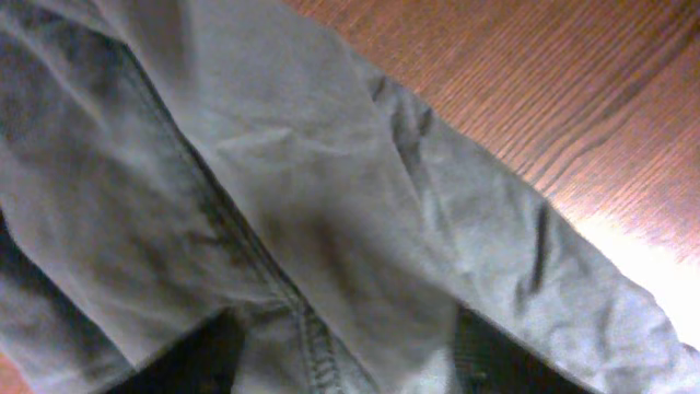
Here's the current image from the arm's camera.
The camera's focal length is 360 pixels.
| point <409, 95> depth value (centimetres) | 19.3 |
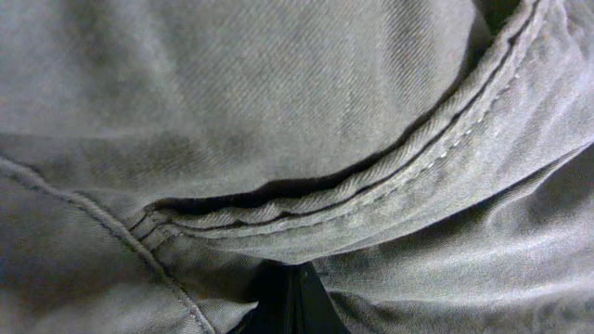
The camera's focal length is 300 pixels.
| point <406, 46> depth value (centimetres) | 6.6 |
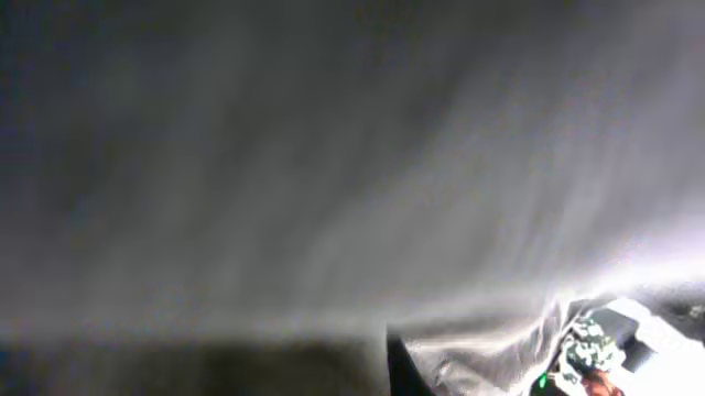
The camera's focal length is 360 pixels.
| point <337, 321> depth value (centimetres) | 9.2 |
